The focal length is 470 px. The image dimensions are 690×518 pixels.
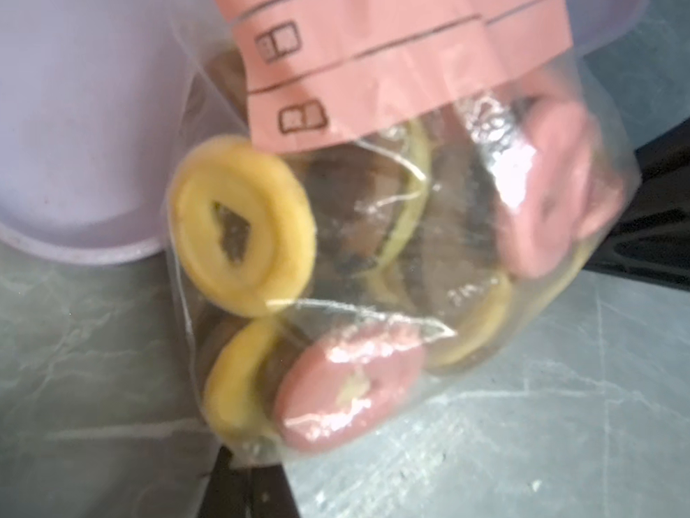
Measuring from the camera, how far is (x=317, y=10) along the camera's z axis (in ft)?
0.213

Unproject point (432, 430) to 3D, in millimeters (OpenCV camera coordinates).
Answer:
(20, 40, 132)

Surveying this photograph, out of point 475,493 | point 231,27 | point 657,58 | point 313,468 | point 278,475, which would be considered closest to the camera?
point 231,27

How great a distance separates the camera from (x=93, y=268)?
97mm

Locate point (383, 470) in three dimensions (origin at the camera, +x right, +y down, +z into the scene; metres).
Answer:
(0.008, 0.047, 0.125)

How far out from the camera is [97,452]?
95mm

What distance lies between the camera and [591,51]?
0.563 feet

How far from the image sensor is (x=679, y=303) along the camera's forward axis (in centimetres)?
17.8

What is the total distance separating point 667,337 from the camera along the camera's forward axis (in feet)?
0.568

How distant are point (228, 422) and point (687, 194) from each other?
0.115 m

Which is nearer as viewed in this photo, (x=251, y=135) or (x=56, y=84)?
(x=251, y=135)

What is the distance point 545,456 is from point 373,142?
0.365 ft

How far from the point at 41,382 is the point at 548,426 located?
0.131 m

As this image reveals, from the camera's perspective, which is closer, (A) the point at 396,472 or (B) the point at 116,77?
(B) the point at 116,77

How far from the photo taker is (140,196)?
101 millimetres

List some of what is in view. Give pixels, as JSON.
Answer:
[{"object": "cookies", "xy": [244, 224]}]

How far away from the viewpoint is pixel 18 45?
0.298 feet
